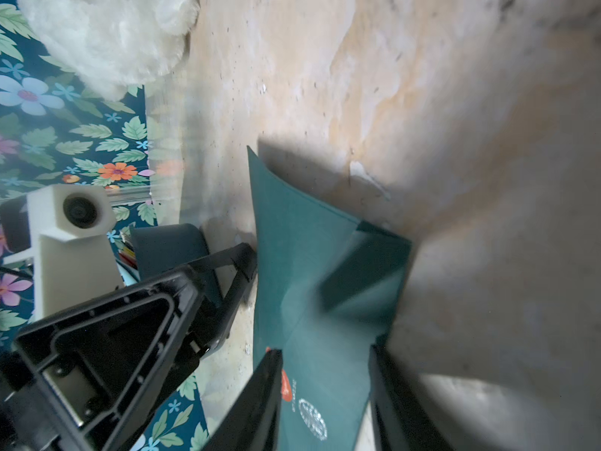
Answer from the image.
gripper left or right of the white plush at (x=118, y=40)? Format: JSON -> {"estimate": "right"}
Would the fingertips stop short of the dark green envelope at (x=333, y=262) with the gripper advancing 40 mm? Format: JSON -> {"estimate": false}
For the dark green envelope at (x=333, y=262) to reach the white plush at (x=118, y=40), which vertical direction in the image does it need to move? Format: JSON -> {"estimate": "up"}
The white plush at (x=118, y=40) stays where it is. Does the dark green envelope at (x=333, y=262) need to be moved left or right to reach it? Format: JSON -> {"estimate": "left"}
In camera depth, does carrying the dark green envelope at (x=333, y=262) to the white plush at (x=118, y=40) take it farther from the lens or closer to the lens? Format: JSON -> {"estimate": "farther"}
